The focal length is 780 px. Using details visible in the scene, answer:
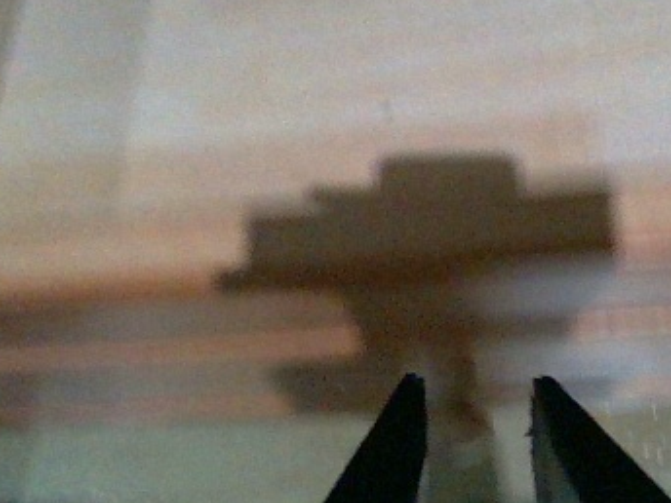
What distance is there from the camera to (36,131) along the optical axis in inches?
12.47

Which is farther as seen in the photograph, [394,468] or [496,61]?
[496,61]

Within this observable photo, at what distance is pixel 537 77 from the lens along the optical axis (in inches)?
10.86

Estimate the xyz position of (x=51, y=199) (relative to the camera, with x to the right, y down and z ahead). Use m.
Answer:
(-0.107, -0.020, 0.305)

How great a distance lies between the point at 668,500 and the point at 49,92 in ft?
0.99

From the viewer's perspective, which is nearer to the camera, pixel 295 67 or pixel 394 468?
pixel 394 468

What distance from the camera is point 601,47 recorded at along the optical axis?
274 mm

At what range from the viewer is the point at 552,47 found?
0.28 m

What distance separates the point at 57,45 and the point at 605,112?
222mm

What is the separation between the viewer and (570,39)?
10.94 inches

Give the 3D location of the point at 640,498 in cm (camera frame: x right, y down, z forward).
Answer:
(3.0, 2.4, 7.3)

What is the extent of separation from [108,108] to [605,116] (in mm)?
190

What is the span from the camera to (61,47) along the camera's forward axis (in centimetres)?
32.8

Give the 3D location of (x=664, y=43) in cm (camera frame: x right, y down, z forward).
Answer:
(11.8, -7.5, 26.8)

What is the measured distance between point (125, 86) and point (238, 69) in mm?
46

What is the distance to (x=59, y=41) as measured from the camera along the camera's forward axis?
32.9 centimetres

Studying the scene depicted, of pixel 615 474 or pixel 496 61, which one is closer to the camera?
pixel 615 474

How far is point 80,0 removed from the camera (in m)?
0.34

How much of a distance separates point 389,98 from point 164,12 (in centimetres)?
10.5

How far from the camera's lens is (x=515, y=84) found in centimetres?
27.7

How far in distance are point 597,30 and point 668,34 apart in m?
0.03
